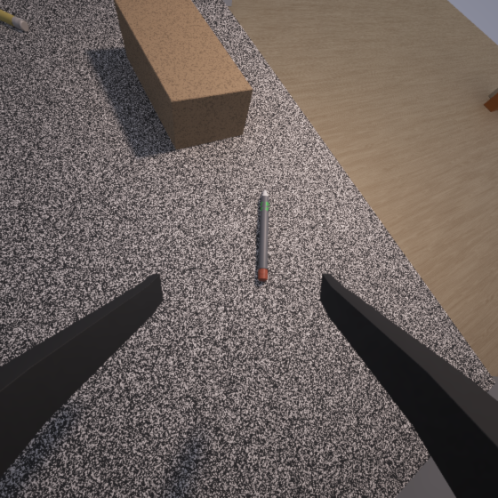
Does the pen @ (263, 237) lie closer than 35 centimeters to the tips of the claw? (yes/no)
Yes.
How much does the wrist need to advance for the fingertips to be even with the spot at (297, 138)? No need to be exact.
0.28 meters.
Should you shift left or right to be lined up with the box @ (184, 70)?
Left.
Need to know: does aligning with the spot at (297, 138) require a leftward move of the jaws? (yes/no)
No.
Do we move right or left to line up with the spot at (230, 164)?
Left.
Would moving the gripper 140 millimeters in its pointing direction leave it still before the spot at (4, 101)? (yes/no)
Yes.
